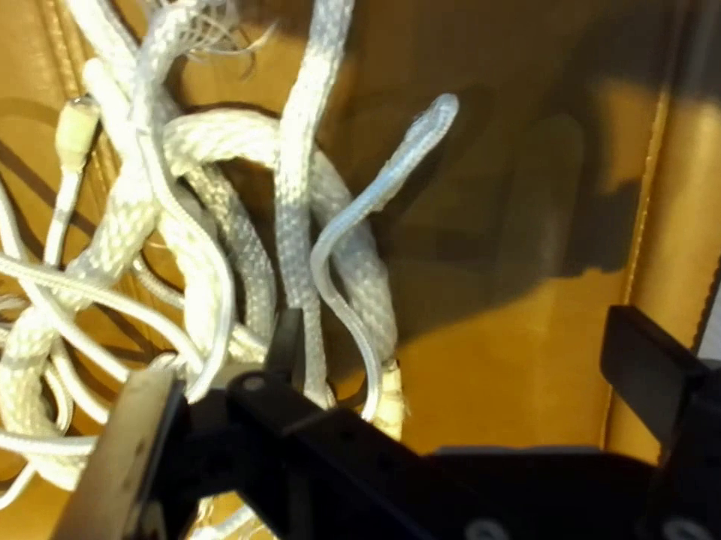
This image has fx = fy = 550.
Input: How much is the distance from pixel <164, 86> to the tan leather chair seat seen at <502, 382>, in millimeters?
Output: 187
Input: What distance separates pixel <680, 37> from pixel <108, 401>, in millimeters?
Output: 278
Input: How far off is pixel <441, 406> from pixel <393, 25>, in millimeters?
Output: 165
